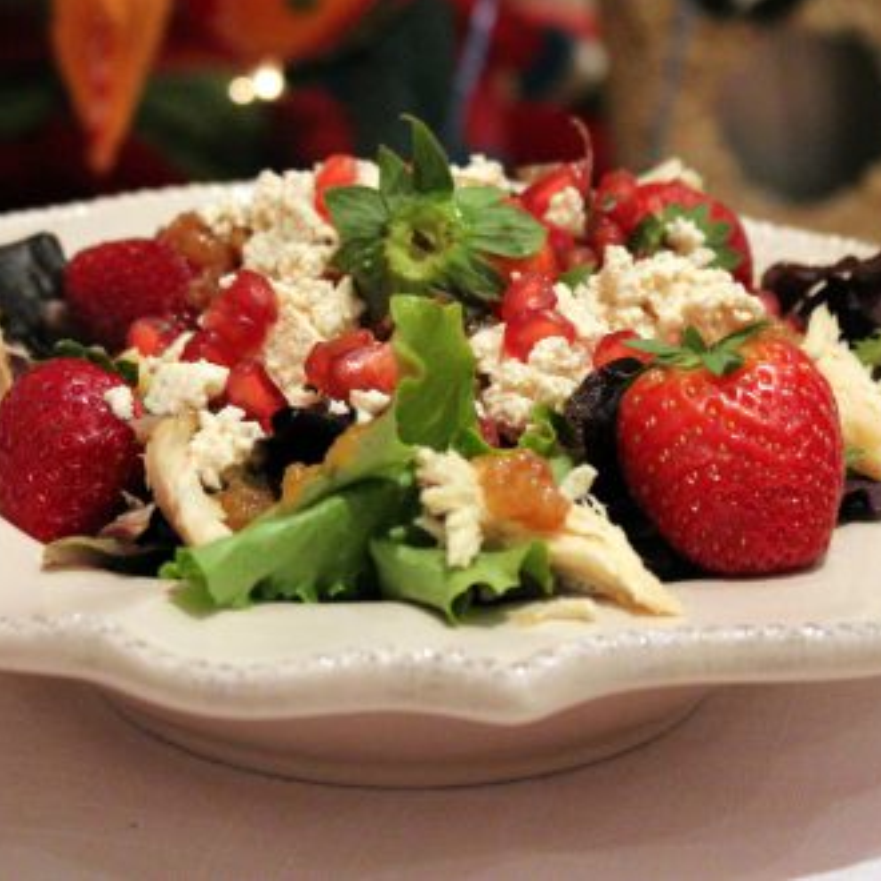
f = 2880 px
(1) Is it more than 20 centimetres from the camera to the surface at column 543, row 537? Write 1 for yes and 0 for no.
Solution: 1
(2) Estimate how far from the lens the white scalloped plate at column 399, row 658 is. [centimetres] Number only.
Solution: 43.5
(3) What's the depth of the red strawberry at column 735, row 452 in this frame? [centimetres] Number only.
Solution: 48.5
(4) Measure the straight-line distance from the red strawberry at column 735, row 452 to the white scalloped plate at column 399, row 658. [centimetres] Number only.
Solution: 8.2
